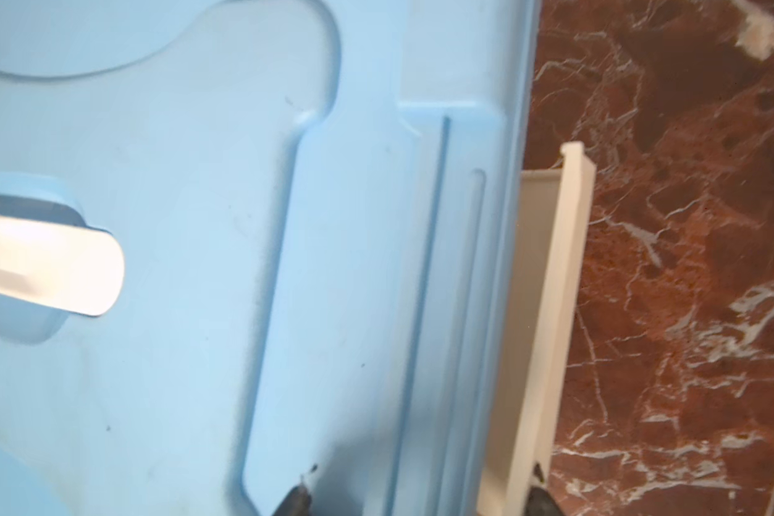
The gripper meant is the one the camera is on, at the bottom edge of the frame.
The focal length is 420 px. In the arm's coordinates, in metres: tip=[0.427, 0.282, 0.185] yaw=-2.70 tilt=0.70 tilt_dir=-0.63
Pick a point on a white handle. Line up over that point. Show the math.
White handle: pixel (57, 266)
Spot straight below the gripper: (406, 506)
Gap right in the picture: about -0.115 m
Gap up in the picture: about 0.057 m
Picture right, in the arm's axes = (cos(yaw), sin(yaw)) = (cos(-2.70), sin(-2.70)) = (-0.904, -0.427)
Picture up, in the arm's axes = (-sin(yaw), cos(yaw)) = (0.427, -0.904)
Move = gap right * picture right + gap up * picture up = -0.115 * (-0.904, -0.427) + 0.057 * (0.427, -0.904) = (0.128, -0.002) m
Target = tip + move = (0.427, 0.282) + (0.128, -0.002) = (0.555, 0.280) m
Distance to move = sqrt(0.128^2 + (-0.002)^2) = 0.128 m
Lined up to begin with (within 0.02 m)? 0.128 >= 0.02, so no
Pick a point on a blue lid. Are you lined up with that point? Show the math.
Blue lid: pixel (235, 80)
Spot straight below the gripper: (406, 506)
Gap right in the picture: about -0.047 m
Gap up in the picture: about 0.102 m
Picture right, in the arm's axes = (cos(yaw), sin(yaw)) = (cos(-2.70), sin(-2.70)) = (-0.904, -0.427)
Picture up, in the arm's axes = (-sin(yaw), cos(yaw)) = (0.427, -0.904)
Move = gap right * picture right + gap up * picture up = -0.047 * (-0.904, -0.427) + 0.102 * (0.427, -0.904) = (0.086, -0.072) m
Target = tip + move = (0.427, 0.282) + (0.086, -0.072) = (0.513, 0.210) m
Distance to move = sqrt(0.086^2 + (-0.072)^2) = 0.112 m
Lined up (within 0.02 m)? 0.112 >= 0.02, so no
